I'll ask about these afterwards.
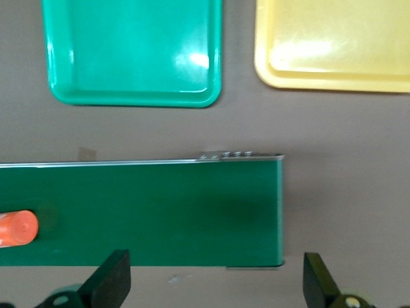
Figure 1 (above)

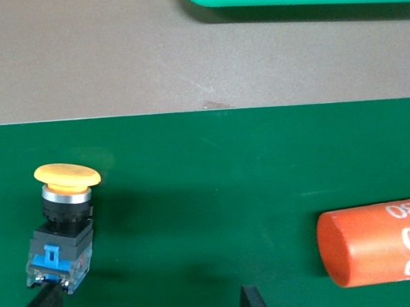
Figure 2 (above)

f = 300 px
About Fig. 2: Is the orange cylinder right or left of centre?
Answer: Right
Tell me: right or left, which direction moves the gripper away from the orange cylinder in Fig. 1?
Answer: Right
